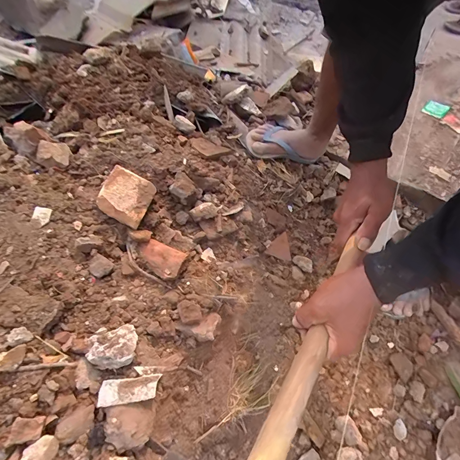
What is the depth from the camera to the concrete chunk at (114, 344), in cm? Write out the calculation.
Opposite edges: (87, 340), (138, 340)
Physical size across the view ≈ 9.7 cm
Apparent size = 138 - 87 = 51 px
Focal length ≈ 290 px
Distance from the camera = focal length * physical size / apparent size = 290 * 9.7 / 51 = 55.2 cm
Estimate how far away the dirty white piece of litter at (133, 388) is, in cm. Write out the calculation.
Opposite edges: (98, 395), (156, 388)
Physical size across the view ≈ 10.6 cm
Apparent size = sqrt((156 - 98)^2 + (395 - 388)^2) = 58 px
Distance from the camera = focal length * physical size / apparent size = 290 * 10.6 / 58 = 53.0 cm
